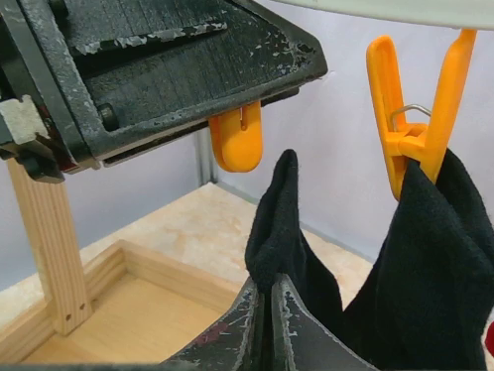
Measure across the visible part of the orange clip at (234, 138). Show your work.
True size ~ 1.7 cm
Endpoints: (211, 142), (261, 135)
Apparent size = sqrt((261 - 211)**2 + (142 - 135)**2) = 50 px
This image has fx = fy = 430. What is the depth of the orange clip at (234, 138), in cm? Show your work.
Distance = focal length * true size / apparent size = 430 * 1.7 / 50 = 14.6 cm
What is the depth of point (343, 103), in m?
0.619
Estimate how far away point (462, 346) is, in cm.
15.1
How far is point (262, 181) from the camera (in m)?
0.790
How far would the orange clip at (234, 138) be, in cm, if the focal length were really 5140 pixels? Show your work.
Distance = focal length * true size / apparent size = 5140 * 1.7 / 50 = 174.8 cm
